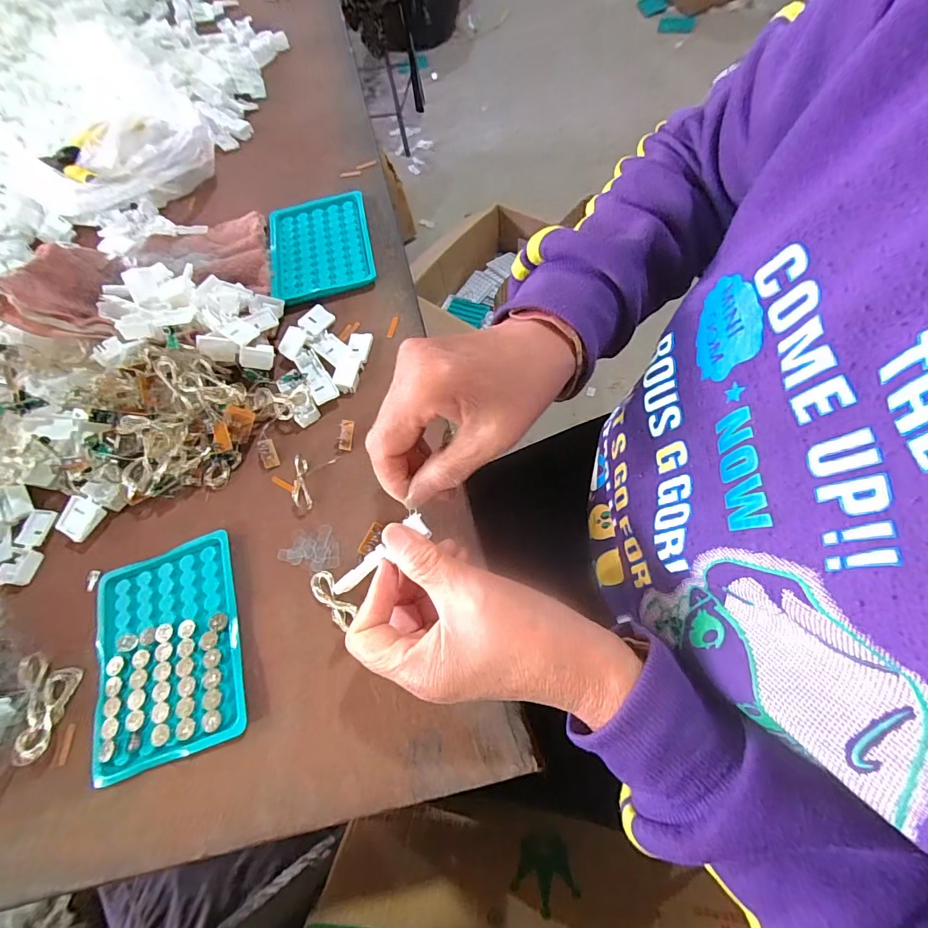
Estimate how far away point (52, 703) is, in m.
0.28
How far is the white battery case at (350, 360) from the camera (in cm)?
36.7
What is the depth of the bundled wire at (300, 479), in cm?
32.6
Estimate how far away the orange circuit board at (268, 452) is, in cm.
34.1
